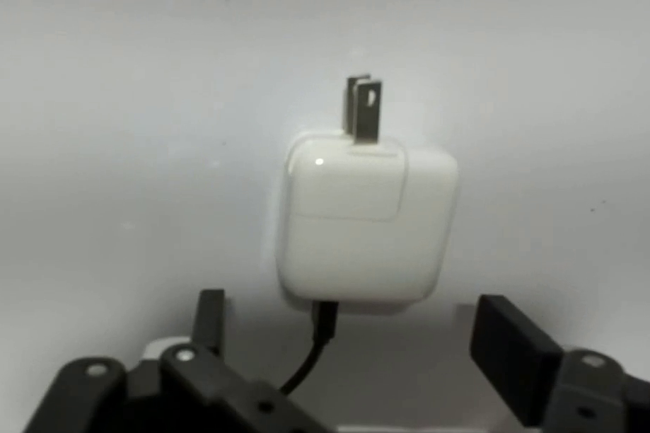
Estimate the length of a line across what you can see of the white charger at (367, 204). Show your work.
True span ≈ 6.1 cm
Edge pixels: (356, 306), (381, 83)
Span in pixels = √((381 − 356)² + (306 − 83)²) = 224 px
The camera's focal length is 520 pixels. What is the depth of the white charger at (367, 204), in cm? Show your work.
Depth = focal length × true span ÷ span in pixels = 520 × 6.1 ÷ 224 = 14.2 cm
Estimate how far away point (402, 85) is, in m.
0.15
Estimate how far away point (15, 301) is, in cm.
17.9
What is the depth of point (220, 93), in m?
0.15
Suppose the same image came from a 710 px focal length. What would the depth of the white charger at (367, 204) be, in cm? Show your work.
Depth = focal length × true span ÷ span in pixels = 710 × 6.1 ÷ 224 = 19.3 cm
